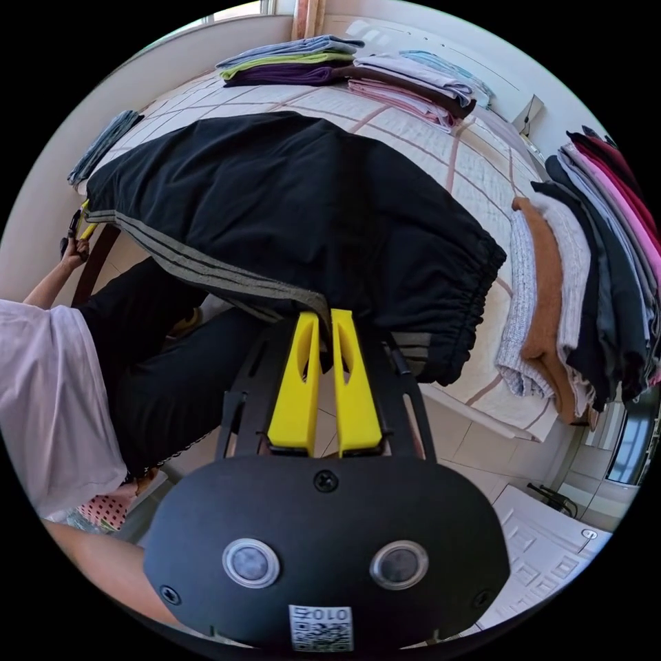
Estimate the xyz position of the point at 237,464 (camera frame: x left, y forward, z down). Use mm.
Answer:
(28, 46, 38)

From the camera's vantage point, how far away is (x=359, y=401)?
0.235ft

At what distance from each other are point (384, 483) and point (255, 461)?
0.038 meters

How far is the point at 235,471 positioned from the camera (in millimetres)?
45

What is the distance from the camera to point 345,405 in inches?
2.78

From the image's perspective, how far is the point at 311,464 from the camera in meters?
0.048

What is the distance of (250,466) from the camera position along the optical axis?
46mm

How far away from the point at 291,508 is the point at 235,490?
17 mm

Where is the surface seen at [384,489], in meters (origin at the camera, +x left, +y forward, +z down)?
(-0.015, 0.042, 0.042)

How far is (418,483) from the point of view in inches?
1.69

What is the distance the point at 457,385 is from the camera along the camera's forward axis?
0.207m

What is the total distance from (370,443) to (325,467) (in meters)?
0.020

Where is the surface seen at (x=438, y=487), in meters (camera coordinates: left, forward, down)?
(-0.032, 0.041, 0.044)

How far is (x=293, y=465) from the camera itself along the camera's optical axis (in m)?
0.048

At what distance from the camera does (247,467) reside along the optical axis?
46 millimetres
